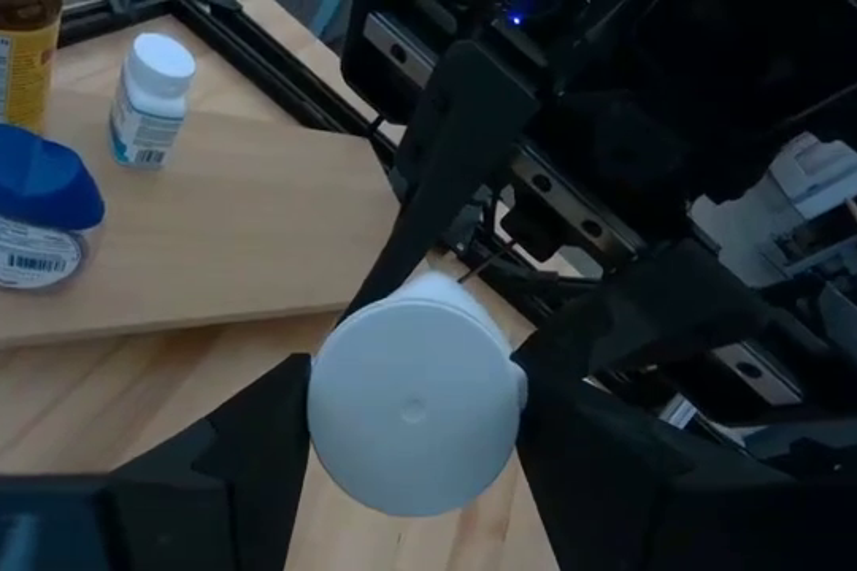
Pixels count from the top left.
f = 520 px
A horizontal line sweeps down the photo from the top edge. Which of the blue-capped bottle at x=15, y=205 or the small white bottle at x=159, y=65 does it touch first?
the small white bottle
Of the right or left border of the picture, which does the blue-capped bottle at x=15, y=205 sit nearer to?
left
If this photo were printed across a two-page spread, which page would the blue-capped bottle at x=15, y=205 be on, right or left?
left
